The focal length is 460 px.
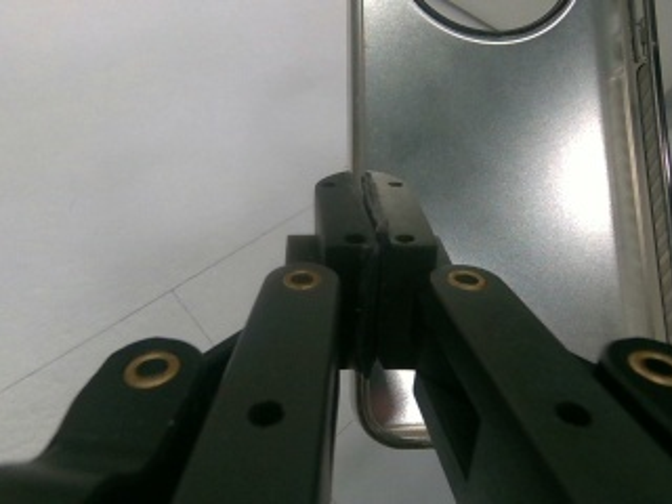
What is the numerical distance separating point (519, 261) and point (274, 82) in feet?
0.709

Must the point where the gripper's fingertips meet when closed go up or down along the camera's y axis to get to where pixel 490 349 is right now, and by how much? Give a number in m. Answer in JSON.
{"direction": "down", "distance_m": 0.018}

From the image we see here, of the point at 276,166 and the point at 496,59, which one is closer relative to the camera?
the point at 496,59

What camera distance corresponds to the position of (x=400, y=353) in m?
0.090

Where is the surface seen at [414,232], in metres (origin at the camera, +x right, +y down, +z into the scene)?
(0.015, -0.004, 0.089)

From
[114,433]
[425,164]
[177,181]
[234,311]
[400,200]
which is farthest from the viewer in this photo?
[177,181]

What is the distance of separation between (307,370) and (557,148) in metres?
0.114

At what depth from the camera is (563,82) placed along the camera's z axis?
142 millimetres

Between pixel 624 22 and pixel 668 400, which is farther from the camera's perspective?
pixel 624 22

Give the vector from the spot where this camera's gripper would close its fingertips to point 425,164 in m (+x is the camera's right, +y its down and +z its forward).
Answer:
(0.024, -0.021, 0.029)

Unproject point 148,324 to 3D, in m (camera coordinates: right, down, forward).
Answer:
(-0.079, 0.030, 0.190)

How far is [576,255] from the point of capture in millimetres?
130

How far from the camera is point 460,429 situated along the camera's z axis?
71 mm

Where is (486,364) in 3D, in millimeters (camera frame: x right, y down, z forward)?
(20, 15, 61)

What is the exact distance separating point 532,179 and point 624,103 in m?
0.041

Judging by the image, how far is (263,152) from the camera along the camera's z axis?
25.5 centimetres

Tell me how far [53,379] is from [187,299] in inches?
2.31

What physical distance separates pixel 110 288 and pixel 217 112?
12.6 cm

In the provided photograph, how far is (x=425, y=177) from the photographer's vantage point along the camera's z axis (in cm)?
13.7

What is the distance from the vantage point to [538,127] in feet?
0.451

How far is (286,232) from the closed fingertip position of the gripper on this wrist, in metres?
0.121

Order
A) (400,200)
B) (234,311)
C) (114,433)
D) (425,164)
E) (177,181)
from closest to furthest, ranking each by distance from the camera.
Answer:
(114,433) → (400,200) → (425,164) → (234,311) → (177,181)

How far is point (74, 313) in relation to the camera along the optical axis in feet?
0.621

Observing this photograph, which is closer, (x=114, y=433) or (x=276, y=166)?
(x=114, y=433)

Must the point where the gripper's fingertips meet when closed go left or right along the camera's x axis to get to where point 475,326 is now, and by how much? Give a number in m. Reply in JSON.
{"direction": "right", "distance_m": 0.018}

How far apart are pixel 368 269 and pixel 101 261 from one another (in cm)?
16.3

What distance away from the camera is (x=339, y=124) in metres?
0.275
